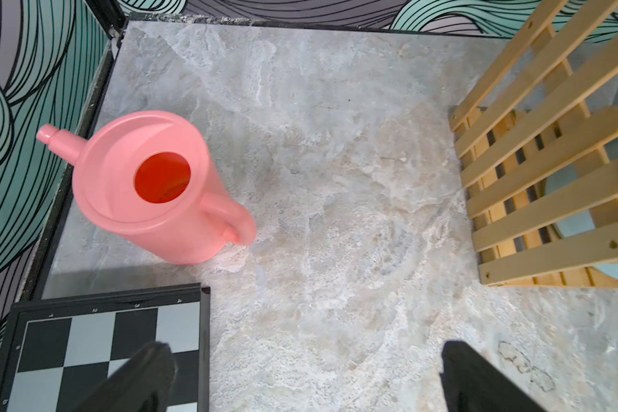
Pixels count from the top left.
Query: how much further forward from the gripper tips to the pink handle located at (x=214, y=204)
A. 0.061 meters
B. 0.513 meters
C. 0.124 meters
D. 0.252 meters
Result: C
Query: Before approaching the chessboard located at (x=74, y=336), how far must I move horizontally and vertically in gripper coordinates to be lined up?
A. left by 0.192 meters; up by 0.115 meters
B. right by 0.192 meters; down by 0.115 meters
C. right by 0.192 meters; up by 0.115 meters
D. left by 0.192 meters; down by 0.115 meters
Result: D
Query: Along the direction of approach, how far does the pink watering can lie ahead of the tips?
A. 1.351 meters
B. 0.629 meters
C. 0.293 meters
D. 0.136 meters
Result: D
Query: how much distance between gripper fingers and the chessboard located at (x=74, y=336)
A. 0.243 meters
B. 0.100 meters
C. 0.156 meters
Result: A
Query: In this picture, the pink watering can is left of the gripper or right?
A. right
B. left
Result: B
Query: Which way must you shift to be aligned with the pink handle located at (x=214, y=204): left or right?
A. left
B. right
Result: A
